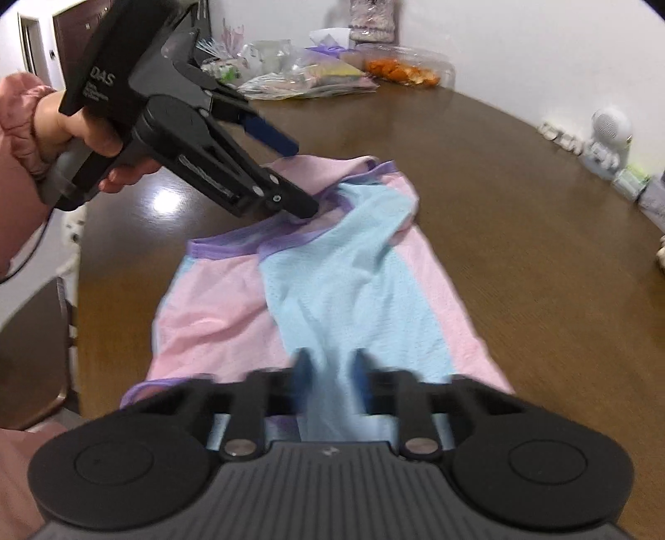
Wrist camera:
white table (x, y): white table not found
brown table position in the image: [498, 207]
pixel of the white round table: can't see any white round table
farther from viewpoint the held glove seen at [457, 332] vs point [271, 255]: held glove not visible
